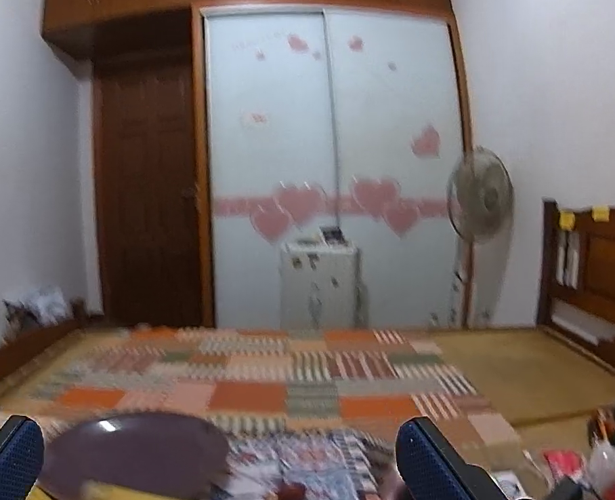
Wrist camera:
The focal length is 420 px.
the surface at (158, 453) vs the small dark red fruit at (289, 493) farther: The surface at (158, 453).
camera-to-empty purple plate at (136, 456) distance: 1.2 feet.
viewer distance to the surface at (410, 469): 0.3 feet.
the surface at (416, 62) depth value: 7.4 feet.
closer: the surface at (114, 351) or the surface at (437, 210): The surface at (114, 351).
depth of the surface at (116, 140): 9.0 feet.
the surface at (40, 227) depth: 7.0 feet.
